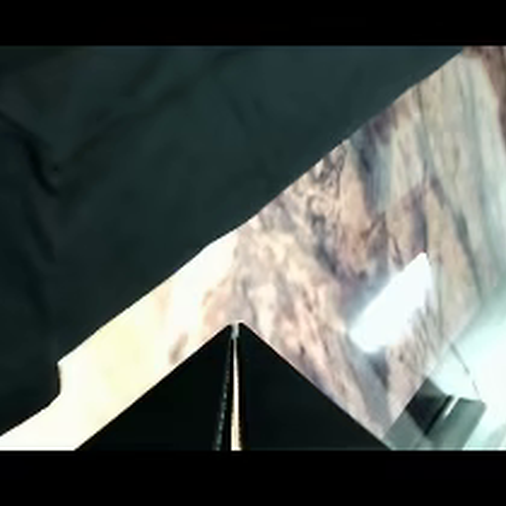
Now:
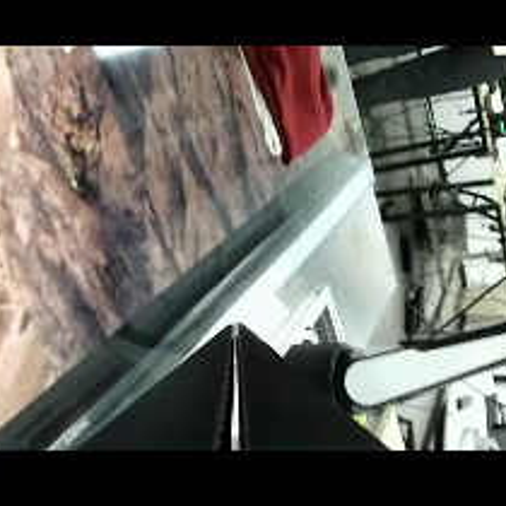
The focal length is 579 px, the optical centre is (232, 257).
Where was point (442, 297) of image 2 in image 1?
out of view
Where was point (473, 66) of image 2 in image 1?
out of view
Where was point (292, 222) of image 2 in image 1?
out of view
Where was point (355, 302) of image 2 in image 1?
out of view
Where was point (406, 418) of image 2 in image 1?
out of view
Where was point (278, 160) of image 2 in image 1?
out of view
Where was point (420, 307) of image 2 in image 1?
out of view
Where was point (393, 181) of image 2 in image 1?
out of view
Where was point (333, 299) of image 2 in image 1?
out of view
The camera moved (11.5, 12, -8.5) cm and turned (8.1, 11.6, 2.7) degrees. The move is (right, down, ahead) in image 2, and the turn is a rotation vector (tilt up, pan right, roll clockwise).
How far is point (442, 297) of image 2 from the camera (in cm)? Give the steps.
Same point in image 1: out of view, so can't triangulate
Estimated depth ≈ 433.9 cm
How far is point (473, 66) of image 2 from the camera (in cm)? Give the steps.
Same point in image 1: out of view, so can't triangulate
Estimated depth ≈ 222.1 cm
